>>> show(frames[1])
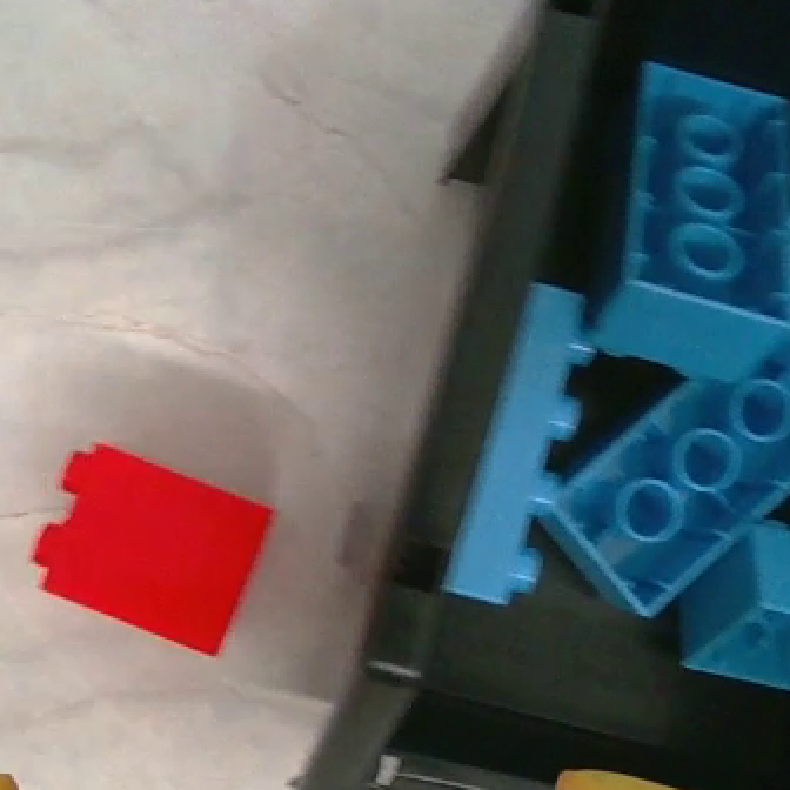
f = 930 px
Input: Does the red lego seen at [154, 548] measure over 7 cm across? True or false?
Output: False.
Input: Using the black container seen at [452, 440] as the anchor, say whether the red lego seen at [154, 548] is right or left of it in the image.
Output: Left.
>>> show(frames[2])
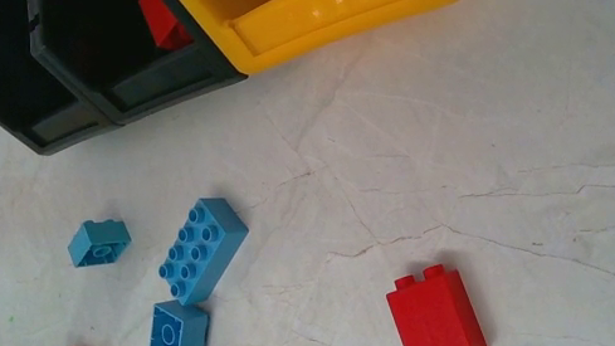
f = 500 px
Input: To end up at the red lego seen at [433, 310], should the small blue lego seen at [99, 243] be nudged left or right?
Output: Right.
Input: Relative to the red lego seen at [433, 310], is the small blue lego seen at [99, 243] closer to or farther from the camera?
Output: Farther.
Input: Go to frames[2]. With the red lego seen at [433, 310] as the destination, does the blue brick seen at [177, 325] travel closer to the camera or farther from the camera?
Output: Closer.
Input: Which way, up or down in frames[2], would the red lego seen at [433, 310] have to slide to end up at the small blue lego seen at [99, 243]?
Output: Up.
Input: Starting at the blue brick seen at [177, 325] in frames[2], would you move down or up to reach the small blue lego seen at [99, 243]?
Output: Up.
